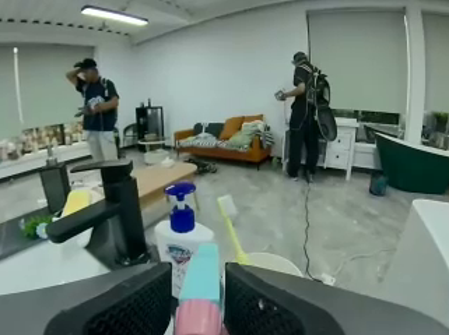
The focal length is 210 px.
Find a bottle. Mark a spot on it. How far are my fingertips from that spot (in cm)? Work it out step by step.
Where the fingertips would meet: pixel (182, 262), depth ≈ 10.7 cm
Bottle: pixel (179, 235), depth ≈ 23.0 cm
Ahead = object depth - fingertip depth = 23.0 - 10.7 = 12.3 cm
Right of the fingertips ≈ -1.1 cm
Down from the fingertips ≈ 2.8 cm
Distance = √(ahead² + right² + down²) = √(12.3² + (-1.1)² + 2.8²) = 12.7 cm
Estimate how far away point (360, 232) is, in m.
1.433
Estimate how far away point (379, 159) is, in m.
2.219
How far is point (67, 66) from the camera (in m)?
3.863
